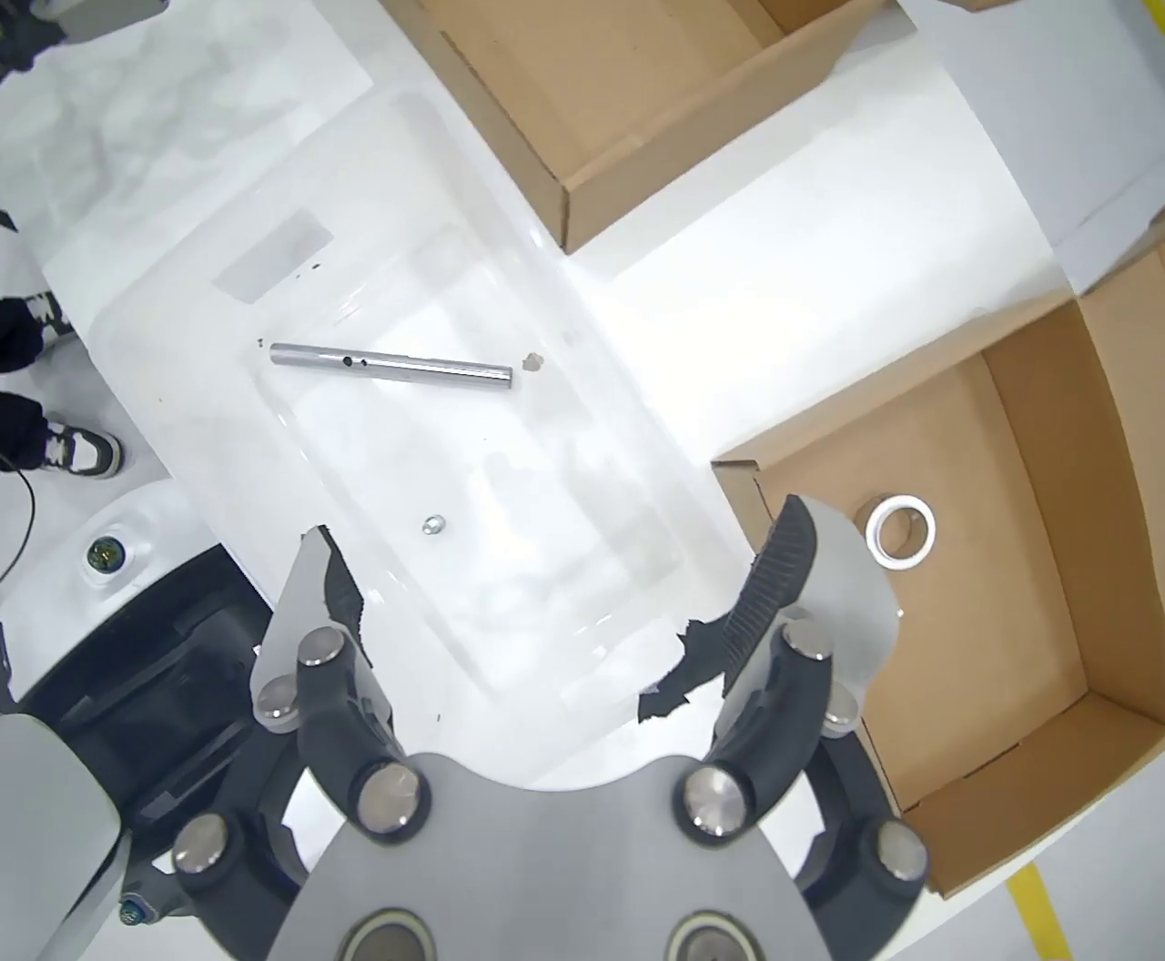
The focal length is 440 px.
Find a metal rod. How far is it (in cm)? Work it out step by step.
Position in the image: (288, 355)
Edges: (270, 354), (511, 379)
Span in pixels = sqrt((511 - 270)^2 + (379 - 354)^2) = 242 px
True span ≈ 15.7 cm
Distance from the camera = focal length * true span / span in pixels = 440 * 15.7 / 242 = 28.5 cm
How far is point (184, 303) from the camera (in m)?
0.278
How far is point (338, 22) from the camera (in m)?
0.264
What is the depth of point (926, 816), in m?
0.295
